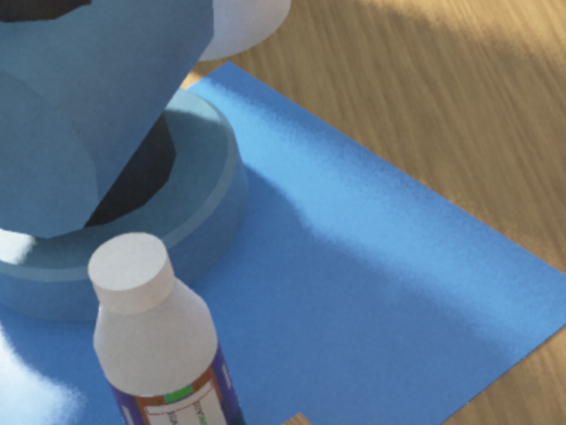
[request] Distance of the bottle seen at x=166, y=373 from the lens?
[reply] Around 62.4 centimetres.
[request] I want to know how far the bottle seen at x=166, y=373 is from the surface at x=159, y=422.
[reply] They're about 2.8 centimetres apart.
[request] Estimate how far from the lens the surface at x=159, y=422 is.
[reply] Approximately 64.2 centimetres.
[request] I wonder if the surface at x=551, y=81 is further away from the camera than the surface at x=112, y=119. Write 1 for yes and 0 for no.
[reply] 1
